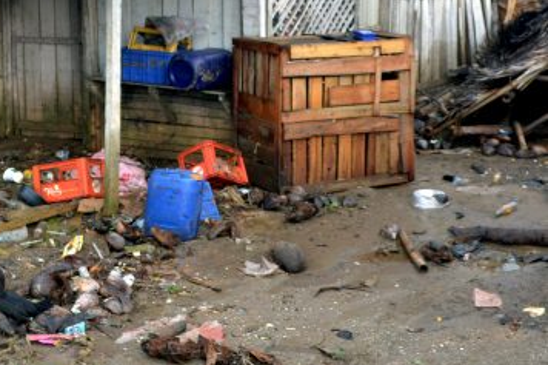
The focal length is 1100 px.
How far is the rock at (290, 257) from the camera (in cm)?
827.3
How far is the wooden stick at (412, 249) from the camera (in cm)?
824.2
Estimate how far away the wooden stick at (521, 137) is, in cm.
1164.8
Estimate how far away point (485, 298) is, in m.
7.449
